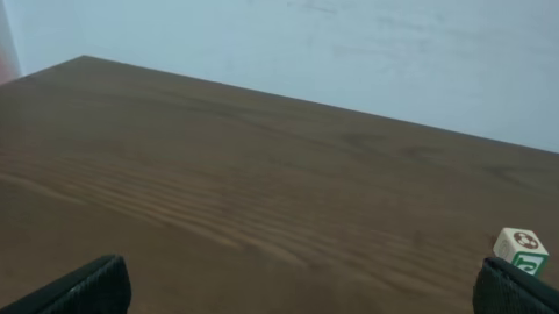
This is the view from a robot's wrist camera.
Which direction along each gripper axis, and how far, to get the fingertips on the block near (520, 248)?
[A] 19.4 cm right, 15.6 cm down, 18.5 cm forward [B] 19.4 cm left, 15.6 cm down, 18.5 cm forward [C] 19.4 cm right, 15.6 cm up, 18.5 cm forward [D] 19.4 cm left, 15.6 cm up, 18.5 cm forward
A
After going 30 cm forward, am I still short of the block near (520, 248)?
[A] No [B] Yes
A
